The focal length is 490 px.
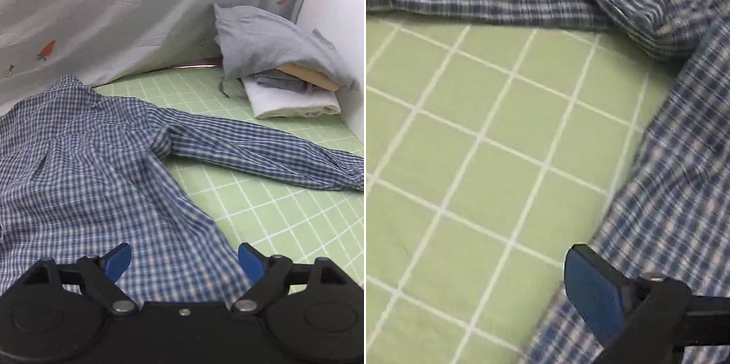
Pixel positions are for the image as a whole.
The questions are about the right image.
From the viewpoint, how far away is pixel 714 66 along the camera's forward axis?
26.8cm

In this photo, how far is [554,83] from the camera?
0.286 metres

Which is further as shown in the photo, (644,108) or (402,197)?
(644,108)

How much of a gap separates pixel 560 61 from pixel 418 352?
18.6 cm

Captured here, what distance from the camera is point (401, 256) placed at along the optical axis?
22.7 cm

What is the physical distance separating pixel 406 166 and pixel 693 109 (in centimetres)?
16.6

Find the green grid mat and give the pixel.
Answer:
(384,133)

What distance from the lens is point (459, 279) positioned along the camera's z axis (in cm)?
23.0

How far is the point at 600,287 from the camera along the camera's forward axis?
0.386ft

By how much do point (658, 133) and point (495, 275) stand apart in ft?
0.393

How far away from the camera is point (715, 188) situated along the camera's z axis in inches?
11.00

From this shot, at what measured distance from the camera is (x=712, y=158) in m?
0.280

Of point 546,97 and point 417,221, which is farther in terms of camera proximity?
point 546,97

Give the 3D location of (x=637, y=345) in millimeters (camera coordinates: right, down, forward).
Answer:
(16, 28, 80)

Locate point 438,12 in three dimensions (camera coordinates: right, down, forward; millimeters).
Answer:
(-65, -103, 279)

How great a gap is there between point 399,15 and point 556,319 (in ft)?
0.663

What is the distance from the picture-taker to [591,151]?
0.896ft
